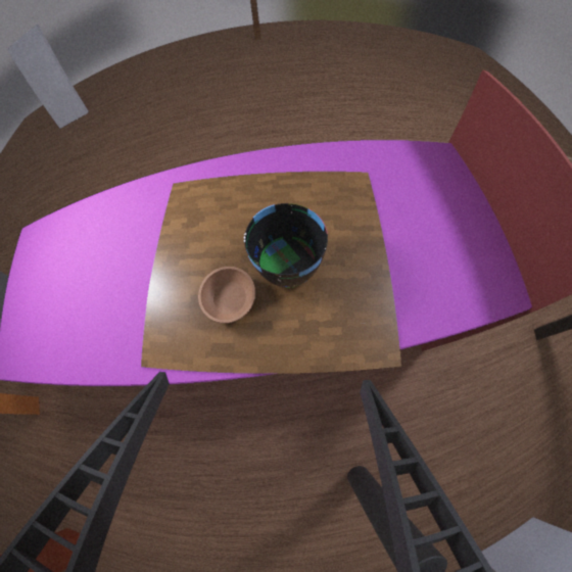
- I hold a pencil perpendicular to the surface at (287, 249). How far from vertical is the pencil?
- 0 degrees
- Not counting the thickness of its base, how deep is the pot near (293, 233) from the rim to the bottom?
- 8.8 centimetres
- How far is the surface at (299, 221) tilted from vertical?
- 7 degrees
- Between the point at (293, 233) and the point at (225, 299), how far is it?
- 16.8 centimetres
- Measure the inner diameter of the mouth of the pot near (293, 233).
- 12.1 centimetres
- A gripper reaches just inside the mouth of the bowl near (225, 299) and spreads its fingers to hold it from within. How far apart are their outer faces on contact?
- 8.7 centimetres
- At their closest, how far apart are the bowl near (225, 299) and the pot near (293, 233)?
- 1.6 centimetres
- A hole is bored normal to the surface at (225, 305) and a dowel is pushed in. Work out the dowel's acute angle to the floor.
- 90 degrees
